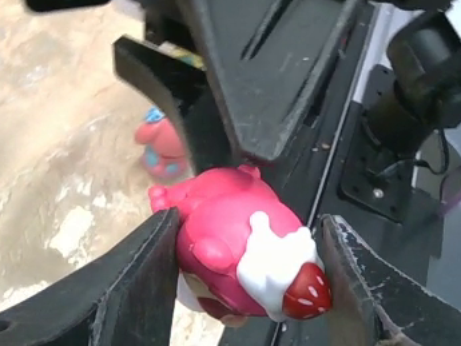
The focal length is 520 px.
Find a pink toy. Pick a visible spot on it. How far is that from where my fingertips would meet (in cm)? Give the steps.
Where the fingertips would meet: at (250, 225), depth ≈ 14.8 cm
Pink toy: at (246, 251), depth ≈ 12.4 cm
Forward = object depth − fingertip depth = 12.4 − 14.8 = -2.4 cm
Right of the fingertips ≈ 0.0 cm
Down from the fingertips ≈ 0.2 cm
Total distance = √(forward² + right² + down²) = √((-2.4)² + 0.0² + 0.2²) = 2.4 cm
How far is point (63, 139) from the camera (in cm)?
40.8
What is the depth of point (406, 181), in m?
0.512
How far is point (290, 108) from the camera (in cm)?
15.0
